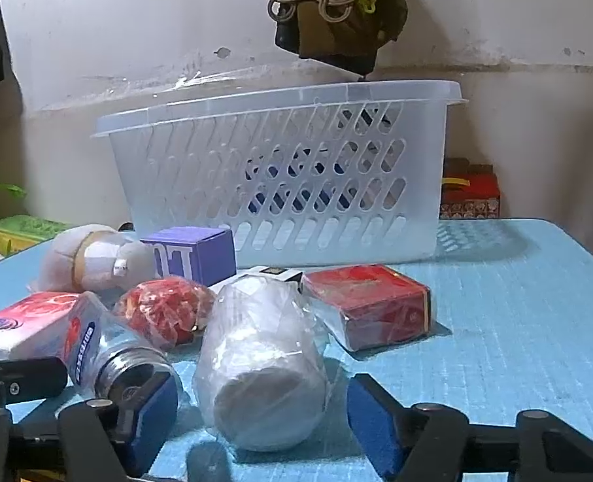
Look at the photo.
sensor-to-purple box at pixel (191, 256) distance: 12.1 inches
sensor-to-wrapped white roll at pixel (263, 367) distance: 5.5 inches
estimated depth of the red packet at pixel (374, 305): 8.7 inches
the purple box at pixel (191, 256)–the red packet at pixel (374, 305) distance: 5.4 inches
depth to point (475, 286): 11.8 inches
point (268, 100) camera distance: 12.5 inches
estimated depth of point (25, 227): 47.7 inches
